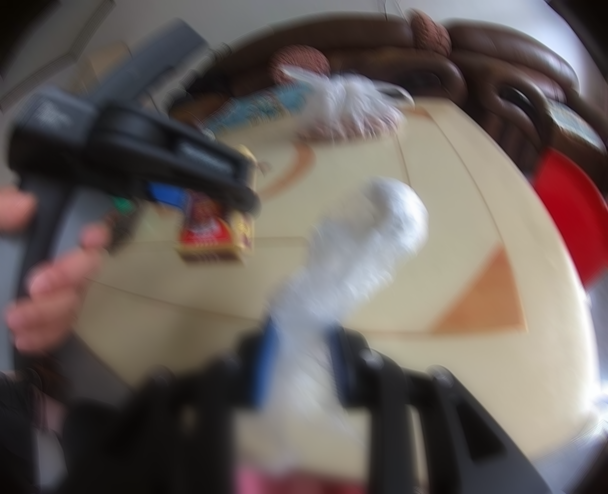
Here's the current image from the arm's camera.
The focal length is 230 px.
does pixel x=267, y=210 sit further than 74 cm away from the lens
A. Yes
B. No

B

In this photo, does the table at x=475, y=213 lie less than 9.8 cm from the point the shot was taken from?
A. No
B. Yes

A

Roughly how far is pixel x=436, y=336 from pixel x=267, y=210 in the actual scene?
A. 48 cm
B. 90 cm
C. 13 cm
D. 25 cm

D

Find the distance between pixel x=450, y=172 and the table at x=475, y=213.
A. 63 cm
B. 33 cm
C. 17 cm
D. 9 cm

D

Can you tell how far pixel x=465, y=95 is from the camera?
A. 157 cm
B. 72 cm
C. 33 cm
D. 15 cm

B

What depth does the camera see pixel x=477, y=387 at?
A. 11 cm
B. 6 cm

A

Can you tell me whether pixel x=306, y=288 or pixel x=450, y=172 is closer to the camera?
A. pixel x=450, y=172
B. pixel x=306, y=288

B

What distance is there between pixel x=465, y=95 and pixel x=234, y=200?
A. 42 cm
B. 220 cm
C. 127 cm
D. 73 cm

C

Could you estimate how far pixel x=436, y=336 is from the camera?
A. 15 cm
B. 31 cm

A

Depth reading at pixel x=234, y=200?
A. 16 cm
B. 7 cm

A

